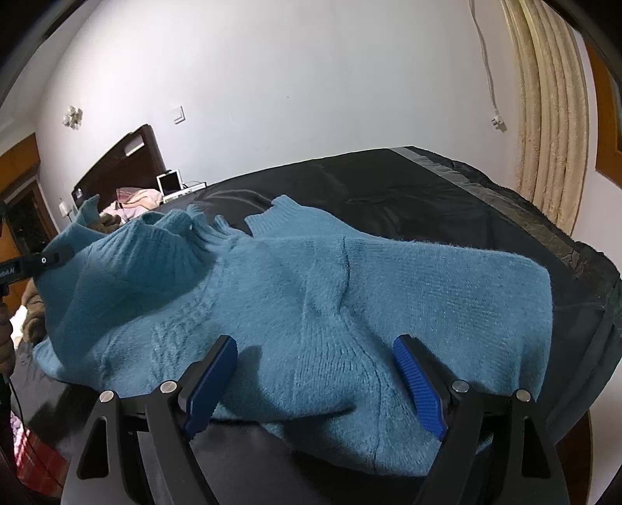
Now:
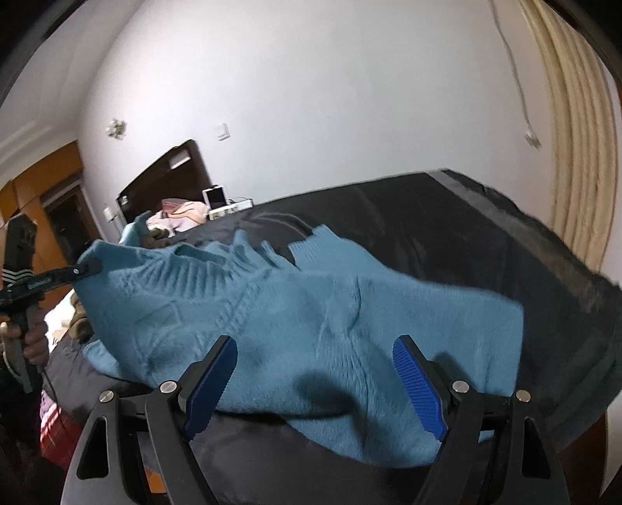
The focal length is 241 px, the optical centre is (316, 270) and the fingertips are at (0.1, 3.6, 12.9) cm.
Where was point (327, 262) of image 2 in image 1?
[289, 232]
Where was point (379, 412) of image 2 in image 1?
[379, 408]
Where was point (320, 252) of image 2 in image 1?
[282, 222]
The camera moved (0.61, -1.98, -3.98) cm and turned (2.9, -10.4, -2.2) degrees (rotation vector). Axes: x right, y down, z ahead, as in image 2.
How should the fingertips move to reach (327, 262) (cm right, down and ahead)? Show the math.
Match in image 1: (289, 232)
Lens distortion: small
Corrected for the turn = (289, 232) rotated by (-2.9, 10.4, 2.2) degrees = (334, 244)
Shift in y = 244 - 262 = -18 px
Pixels from centre = 244 - 270 = -26 px
Depth = (focal length * move down - pixels from centre * move ahead) / shift = (241 * (-1.98) - (-26) * (-3.98)) / (-18) = (-477.18 - 103.48) / (-18) = -580.66 / (-18) = 32.3 cm
Right of the camera = (x - centre x) * depth / focal length = (327 - 316) * 32.3 / 241 = 1.5 cm
Down from the camera = (y - centre y) * depth / focal length = (262 - 270) * 32.3 / 241 = -1.1 cm
From the fingertips = (right, down, depth) - fingertips = (1.5, -1.1, 32.3) - (0.1, 3.6, 12.9) = (1.4, -4.7, 19.4) cm
Is that point where the fingertips would close? no
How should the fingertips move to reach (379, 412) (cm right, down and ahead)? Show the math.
Match in image 1: (379, 408)
Lens distortion: significant, but it mostly cancels in the depth
Corrected for the turn = (379, 408) rotated by (-2.9, 10.4, 2.2) degrees = (425, 438)
Shift in x = 425 - 379 = 46 px
Pixels from centre = 425 - 316 = 109 px
Depth = (focal length * move right - pixels from centre * move ahead) / shift = (241 * 0.61 - 109 * (-3.98)) / 46 = (147.01 - (-433.82)) / 46 = 580.83 / 46 = 12.6 cm
Right of the camera ~ 3.9 cm
Down from the camera ~ 8.7 cm
From the fingertips = (right, down, depth) - fingertips = (3.9, 8.7, 12.6) - (0.1, 3.6, 12.9) = (3.8, 5.1, -0.3) cm
Is that point where the fingertips would close? no
